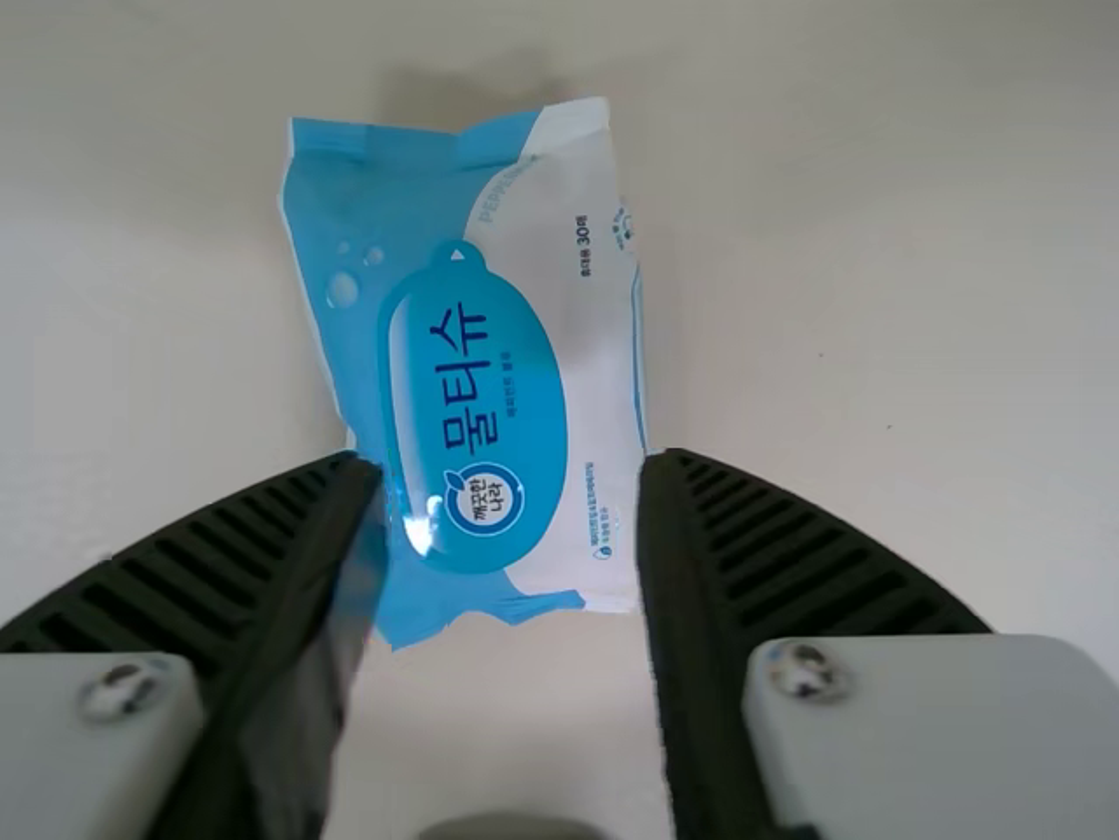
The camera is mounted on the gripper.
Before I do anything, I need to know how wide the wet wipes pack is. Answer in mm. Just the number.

74

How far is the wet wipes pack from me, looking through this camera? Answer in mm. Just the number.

154

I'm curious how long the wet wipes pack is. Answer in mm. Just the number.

133

